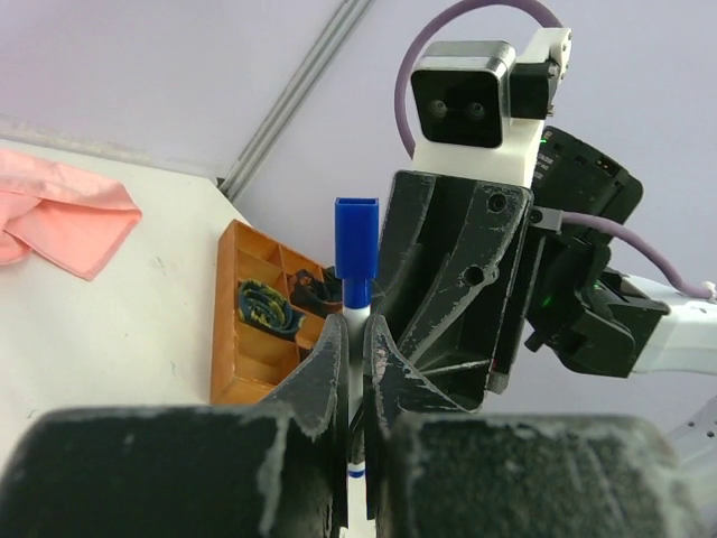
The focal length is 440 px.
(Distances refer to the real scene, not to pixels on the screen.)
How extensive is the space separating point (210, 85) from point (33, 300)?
0.48m

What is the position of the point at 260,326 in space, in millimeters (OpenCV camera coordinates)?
(-125, 69, 519)

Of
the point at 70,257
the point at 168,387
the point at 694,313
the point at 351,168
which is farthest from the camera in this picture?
the point at 351,168

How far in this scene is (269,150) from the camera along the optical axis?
2.993 ft

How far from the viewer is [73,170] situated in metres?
0.55

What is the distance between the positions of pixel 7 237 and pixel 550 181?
1.615ft

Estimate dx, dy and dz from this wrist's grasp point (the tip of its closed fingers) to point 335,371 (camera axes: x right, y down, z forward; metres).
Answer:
(-0.004, 0.004, -0.052)

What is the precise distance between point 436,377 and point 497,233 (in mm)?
66

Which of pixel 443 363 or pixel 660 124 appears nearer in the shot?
pixel 443 363

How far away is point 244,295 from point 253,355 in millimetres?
77

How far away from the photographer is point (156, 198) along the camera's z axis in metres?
0.69

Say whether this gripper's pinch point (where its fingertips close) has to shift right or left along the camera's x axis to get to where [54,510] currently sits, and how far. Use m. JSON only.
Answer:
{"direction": "left", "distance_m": 0.019}

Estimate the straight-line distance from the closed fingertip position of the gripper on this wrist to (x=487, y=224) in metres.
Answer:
0.07

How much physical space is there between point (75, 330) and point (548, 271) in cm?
41.8

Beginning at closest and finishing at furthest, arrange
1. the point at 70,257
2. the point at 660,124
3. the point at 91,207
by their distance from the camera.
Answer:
the point at 70,257, the point at 91,207, the point at 660,124

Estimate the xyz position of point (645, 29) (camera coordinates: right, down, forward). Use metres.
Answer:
(0.420, -0.357, 0.647)

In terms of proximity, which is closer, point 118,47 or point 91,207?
point 91,207

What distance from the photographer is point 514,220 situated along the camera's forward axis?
0.18 m

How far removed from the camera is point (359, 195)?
84.0cm

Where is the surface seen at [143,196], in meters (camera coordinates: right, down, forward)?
(-0.343, -0.111, 0.672)

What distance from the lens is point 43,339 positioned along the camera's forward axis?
381mm

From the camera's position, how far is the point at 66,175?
1.755ft

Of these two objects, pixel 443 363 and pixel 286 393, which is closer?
pixel 286 393

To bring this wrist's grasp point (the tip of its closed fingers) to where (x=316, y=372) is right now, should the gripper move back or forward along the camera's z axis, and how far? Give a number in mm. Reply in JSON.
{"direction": "back", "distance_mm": 54}

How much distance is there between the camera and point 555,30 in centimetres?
18.7

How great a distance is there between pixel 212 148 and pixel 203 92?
0.425 ft

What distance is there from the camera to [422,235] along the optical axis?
19.6cm
